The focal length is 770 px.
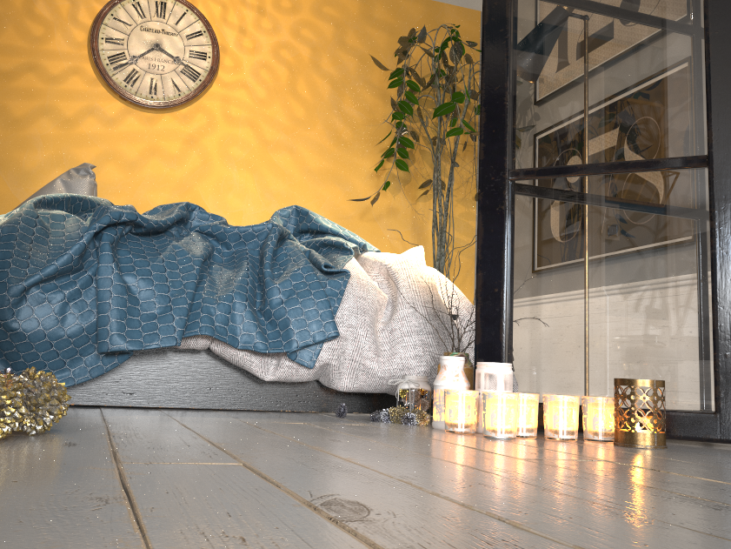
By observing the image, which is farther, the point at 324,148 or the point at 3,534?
the point at 324,148

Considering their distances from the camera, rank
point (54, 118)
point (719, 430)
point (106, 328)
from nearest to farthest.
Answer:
point (719, 430) → point (106, 328) → point (54, 118)

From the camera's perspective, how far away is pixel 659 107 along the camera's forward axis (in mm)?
1879

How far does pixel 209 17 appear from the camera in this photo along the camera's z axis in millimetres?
4570

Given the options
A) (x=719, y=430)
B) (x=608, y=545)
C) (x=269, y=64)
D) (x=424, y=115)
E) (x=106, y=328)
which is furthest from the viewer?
(x=424, y=115)

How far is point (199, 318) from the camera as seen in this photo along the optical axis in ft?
6.87

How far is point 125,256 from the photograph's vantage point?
214 centimetres

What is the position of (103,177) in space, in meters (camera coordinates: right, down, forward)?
(-1.46, -0.54, 4.27)

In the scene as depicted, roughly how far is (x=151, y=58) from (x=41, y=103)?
657 mm

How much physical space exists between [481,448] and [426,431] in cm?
38

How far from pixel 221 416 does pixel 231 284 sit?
41cm

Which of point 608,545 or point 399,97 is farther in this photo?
point 399,97

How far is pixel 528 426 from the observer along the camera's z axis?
1.71 metres

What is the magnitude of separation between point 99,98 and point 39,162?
1.60 feet

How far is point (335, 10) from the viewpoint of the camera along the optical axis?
4857 millimetres

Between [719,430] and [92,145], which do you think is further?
[92,145]

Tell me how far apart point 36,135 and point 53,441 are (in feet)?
11.2

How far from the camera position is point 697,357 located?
1.77m

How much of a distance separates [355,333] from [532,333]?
54 centimetres

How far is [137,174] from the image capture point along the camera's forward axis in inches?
171

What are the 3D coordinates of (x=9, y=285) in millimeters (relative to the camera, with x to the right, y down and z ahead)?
(-896, 28, 1936)

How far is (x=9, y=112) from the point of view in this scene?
13.6 ft

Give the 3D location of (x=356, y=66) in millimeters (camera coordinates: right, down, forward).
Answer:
(-56, -1329, 4869)
